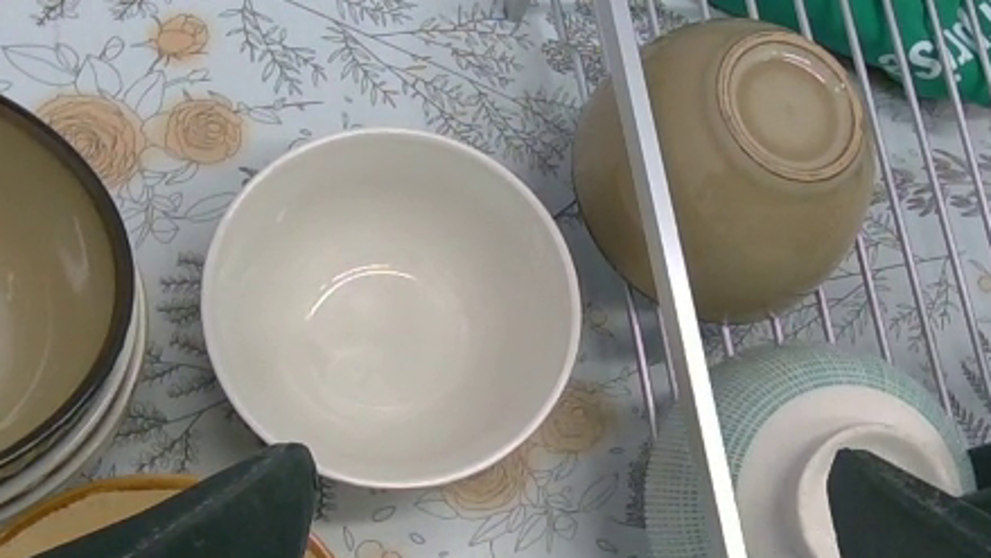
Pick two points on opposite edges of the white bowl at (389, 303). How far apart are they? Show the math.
Real size ≈ 11.5 cm
Edge pixels: (202, 309), (581, 309)
Size in pixels = 581 - 202 = 379 px
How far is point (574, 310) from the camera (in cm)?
28.9
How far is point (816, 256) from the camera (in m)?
0.296
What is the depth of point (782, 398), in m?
0.271
